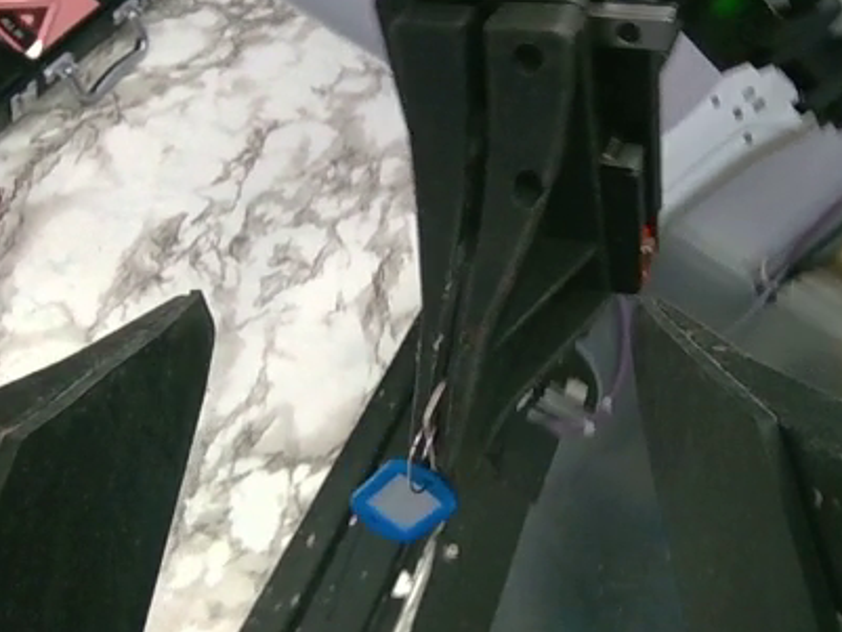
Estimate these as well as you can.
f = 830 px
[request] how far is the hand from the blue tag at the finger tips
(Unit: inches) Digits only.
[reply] 3.6
